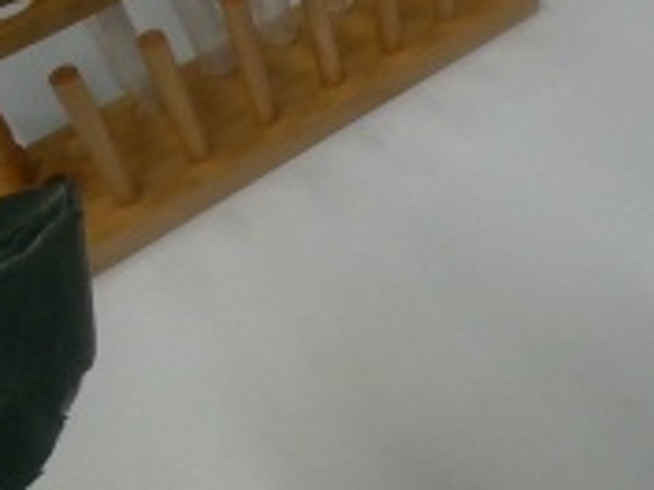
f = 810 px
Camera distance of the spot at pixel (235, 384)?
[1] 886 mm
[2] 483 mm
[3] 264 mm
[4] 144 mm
[3]

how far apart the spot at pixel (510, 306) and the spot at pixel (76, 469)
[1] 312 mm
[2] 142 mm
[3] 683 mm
[2]

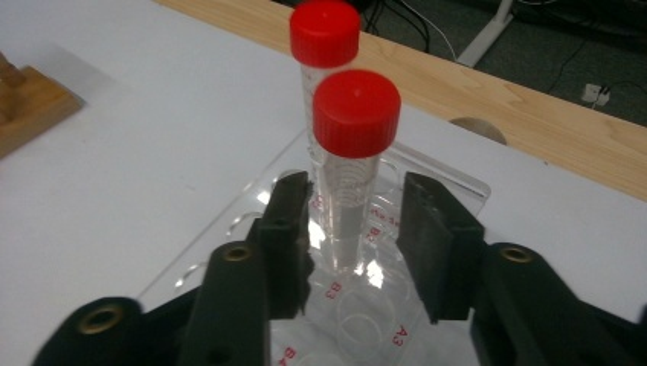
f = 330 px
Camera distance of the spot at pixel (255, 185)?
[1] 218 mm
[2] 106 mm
[1]

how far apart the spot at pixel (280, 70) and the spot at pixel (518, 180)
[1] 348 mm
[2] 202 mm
[2]

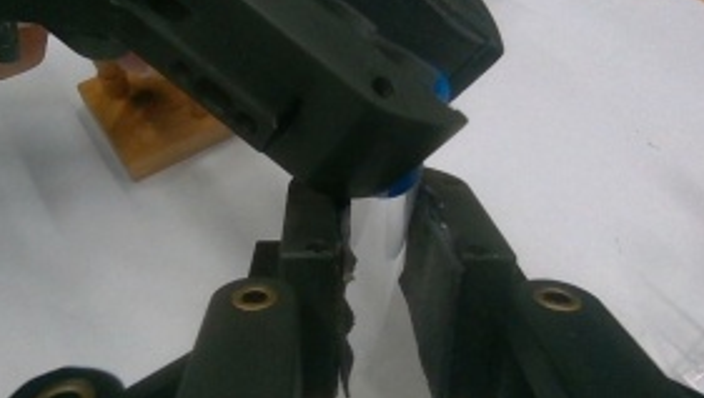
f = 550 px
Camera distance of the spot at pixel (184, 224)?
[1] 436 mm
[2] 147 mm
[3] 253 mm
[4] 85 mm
[3]

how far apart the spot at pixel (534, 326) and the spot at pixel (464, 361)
17 mm

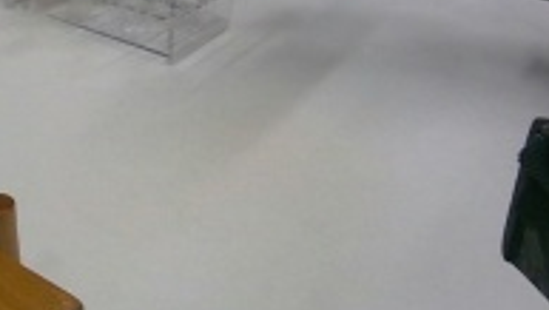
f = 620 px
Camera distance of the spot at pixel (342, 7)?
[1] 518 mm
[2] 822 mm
[1]

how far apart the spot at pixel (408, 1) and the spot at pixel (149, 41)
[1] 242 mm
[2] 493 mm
[1]

